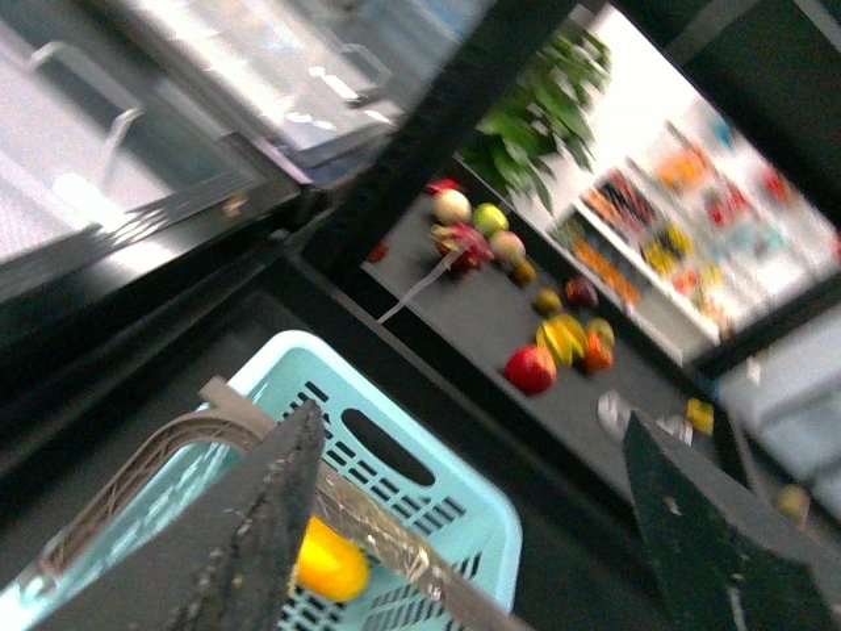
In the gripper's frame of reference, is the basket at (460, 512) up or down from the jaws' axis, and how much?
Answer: Go 34.7 centimetres down.
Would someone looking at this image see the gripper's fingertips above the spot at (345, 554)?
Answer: Yes.
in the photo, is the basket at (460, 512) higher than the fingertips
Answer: No.
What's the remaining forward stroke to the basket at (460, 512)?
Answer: 26.9 centimetres or so.
